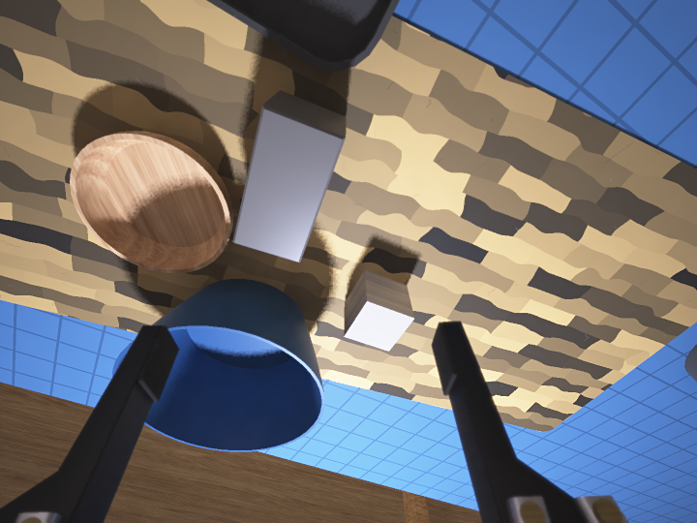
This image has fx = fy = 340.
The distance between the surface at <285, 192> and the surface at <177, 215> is 0.100 meters.
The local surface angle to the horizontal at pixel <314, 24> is 0 deg.
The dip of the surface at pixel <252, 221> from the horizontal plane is 0 deg.
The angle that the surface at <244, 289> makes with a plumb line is 18 deg.
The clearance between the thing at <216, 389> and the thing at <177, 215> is 0.017 meters.
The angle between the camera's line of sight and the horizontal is 56 deg.
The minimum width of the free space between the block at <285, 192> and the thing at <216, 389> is 0.045 meters.
